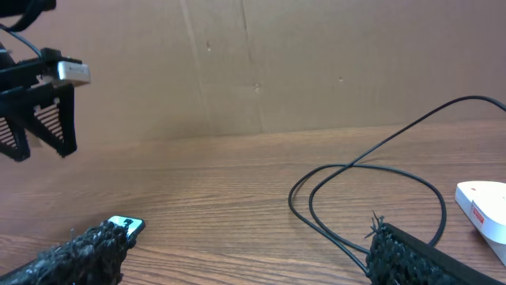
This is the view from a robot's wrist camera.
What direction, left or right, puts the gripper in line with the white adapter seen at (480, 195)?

Right, as far as I can tell.

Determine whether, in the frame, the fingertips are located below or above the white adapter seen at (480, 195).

In the frame, the fingertips are below the white adapter seen at (480, 195).

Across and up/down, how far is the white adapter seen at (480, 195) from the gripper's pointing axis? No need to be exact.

Shift 26 cm to the right and 11 cm down.

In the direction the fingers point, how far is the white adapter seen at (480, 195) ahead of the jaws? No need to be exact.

17 cm from the fingertips.

